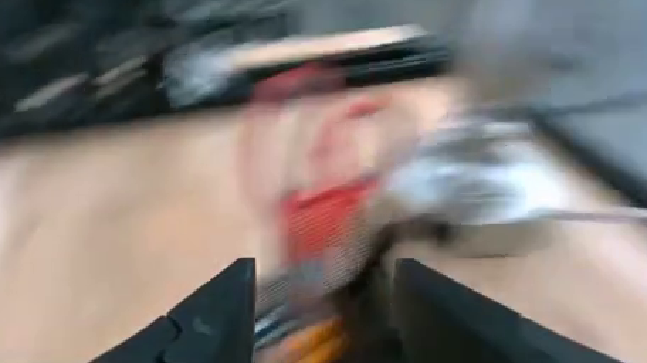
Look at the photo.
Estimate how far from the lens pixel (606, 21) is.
314.1 cm
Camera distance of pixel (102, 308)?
30.2 cm
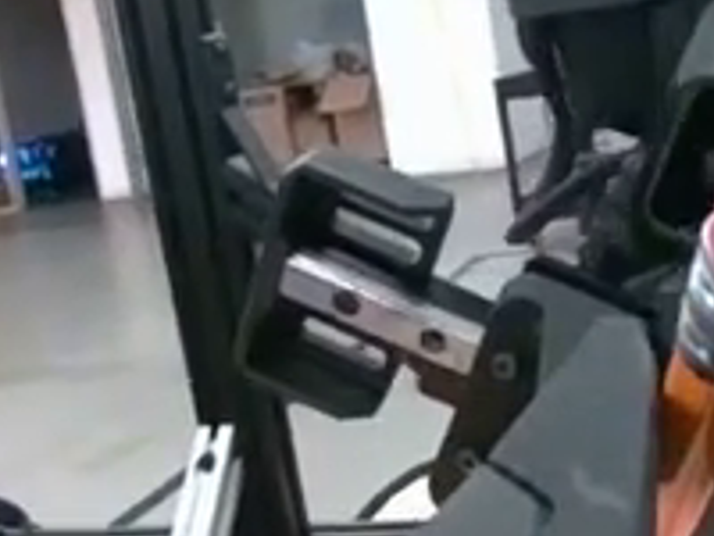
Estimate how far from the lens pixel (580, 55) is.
29.5 cm
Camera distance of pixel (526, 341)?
23.2 cm
